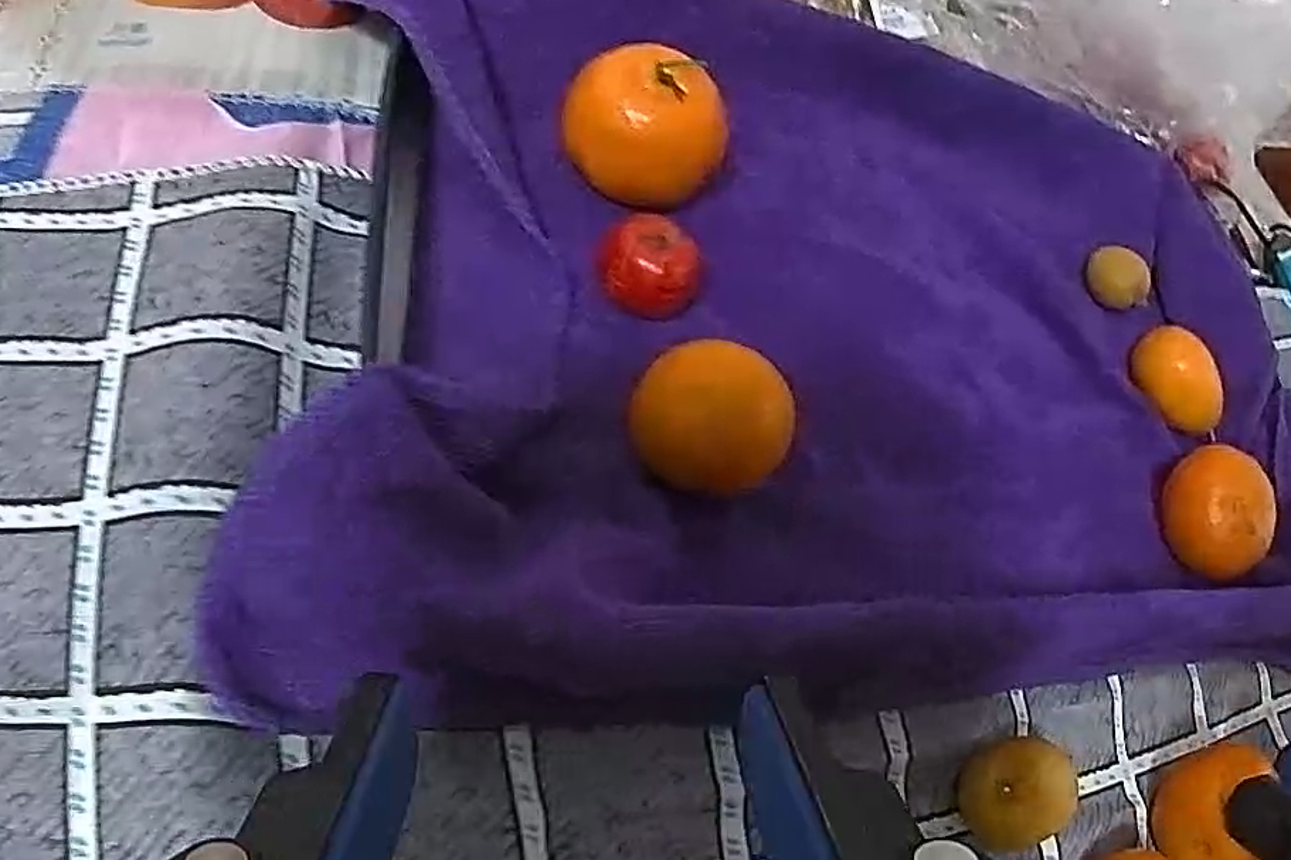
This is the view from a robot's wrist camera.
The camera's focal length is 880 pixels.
Is the orange fruit near (716, 415) or the red tomato near (652, 268) the larger object in real life? The orange fruit
in this photo, which way does the purple towel near (455, 517) have to slide to end up at the orange fruit near (716, 415): right or left? Right
From the camera's view, to reach the red tomato near (652, 268), which way must the purple towel near (455, 517) travel horizontally? Right
In the image, is the red tomato near (652, 268) up or down from the purple towel near (455, 517)? Up
Image-space vertical direction needed to move the red tomato near (652, 268) onto the orange fruit near (716, 415): up or down? Down
